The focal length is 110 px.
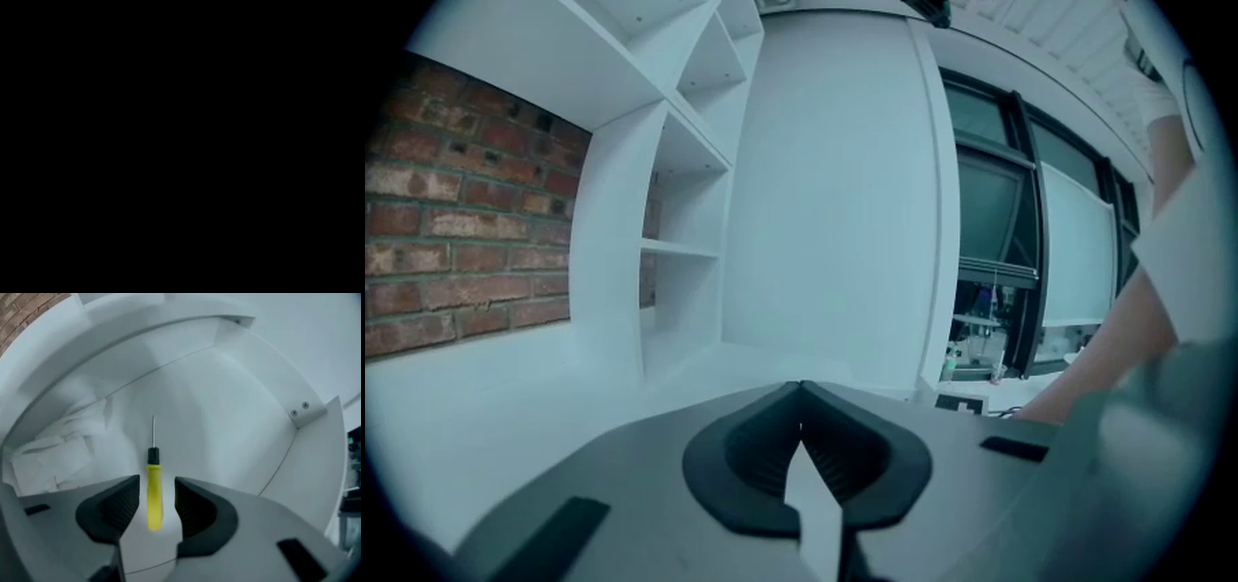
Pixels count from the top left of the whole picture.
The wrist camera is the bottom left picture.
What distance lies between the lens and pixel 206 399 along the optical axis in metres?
0.169

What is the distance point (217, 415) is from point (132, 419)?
13.1cm

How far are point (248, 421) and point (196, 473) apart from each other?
0.124m

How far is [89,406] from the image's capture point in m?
0.124

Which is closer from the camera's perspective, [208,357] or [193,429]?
[193,429]

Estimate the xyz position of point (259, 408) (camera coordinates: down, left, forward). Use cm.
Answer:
(-5.1, -15.1, 18.2)

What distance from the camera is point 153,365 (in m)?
0.154

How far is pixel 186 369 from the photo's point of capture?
0.175 meters

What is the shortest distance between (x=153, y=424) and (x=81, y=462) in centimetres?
12.5

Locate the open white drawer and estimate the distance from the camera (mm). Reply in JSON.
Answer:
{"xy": [236, 415], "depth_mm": 172}

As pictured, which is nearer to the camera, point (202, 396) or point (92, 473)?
point (92, 473)

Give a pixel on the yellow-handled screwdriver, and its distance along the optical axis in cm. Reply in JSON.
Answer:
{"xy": [152, 473], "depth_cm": 13.4}

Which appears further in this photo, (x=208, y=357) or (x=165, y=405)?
(x=208, y=357)

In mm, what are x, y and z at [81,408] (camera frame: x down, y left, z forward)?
(-42, 151, 119)

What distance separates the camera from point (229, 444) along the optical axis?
161 millimetres

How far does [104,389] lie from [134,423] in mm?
76

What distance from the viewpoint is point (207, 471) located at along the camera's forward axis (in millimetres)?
149

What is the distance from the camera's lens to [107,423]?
0.137 metres

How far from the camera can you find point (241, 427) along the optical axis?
16.9 centimetres
